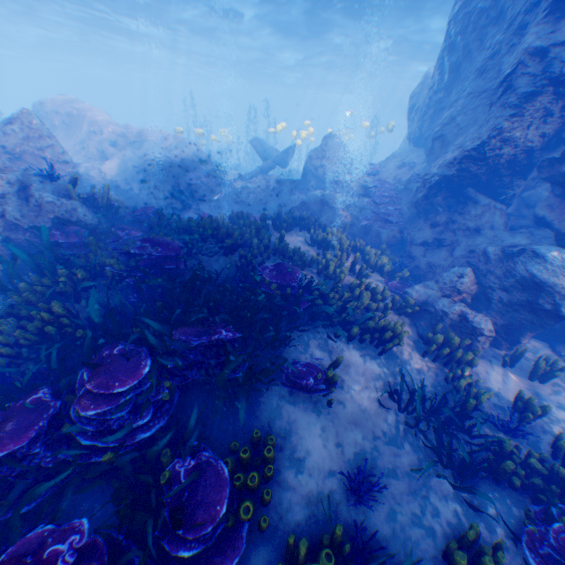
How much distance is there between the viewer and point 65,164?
11508 millimetres

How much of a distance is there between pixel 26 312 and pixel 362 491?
6873 mm

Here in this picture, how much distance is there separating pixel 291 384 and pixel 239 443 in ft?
4.51

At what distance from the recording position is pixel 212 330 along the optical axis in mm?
4844

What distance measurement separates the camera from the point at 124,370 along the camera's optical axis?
423cm

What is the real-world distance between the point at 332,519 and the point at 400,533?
98 cm

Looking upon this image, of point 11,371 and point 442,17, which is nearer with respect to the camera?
point 11,371

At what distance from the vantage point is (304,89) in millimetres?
54250

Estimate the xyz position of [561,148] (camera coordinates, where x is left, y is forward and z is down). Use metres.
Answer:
(-6.93, 7.03, -3.33)

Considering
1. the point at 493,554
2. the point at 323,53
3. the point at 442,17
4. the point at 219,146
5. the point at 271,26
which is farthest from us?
the point at 219,146

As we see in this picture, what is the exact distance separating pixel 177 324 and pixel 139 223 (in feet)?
16.4

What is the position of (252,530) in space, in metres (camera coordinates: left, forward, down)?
(0.42, 3.86, 3.38)

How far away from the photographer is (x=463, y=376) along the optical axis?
6.42m

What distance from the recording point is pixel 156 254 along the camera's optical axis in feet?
19.6

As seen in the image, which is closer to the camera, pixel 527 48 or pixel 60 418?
pixel 60 418

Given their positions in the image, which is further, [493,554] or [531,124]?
[531,124]

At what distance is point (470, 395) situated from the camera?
6332 millimetres

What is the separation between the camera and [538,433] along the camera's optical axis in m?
5.88

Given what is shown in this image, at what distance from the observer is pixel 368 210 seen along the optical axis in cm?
1198

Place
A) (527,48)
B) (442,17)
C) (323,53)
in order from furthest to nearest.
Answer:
(323,53) > (442,17) > (527,48)

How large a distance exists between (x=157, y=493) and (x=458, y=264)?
8876 millimetres

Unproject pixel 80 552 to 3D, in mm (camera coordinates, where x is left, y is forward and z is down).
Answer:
(2215, 3102, 2961)

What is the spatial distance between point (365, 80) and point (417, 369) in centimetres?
4700
